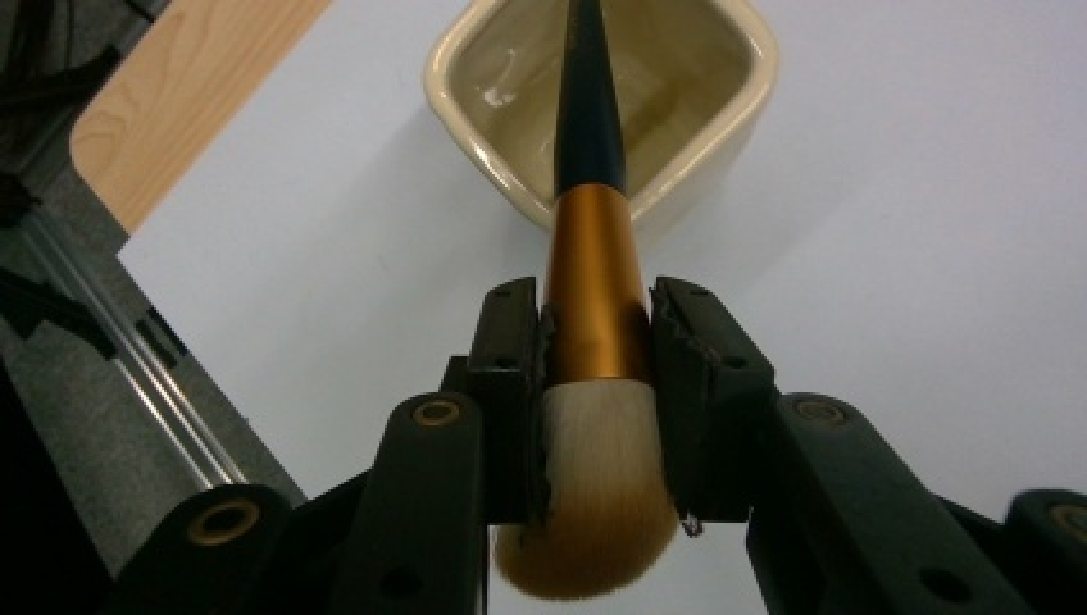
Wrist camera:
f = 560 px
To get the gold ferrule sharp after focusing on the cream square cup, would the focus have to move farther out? no
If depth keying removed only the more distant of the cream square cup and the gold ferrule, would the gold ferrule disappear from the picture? no
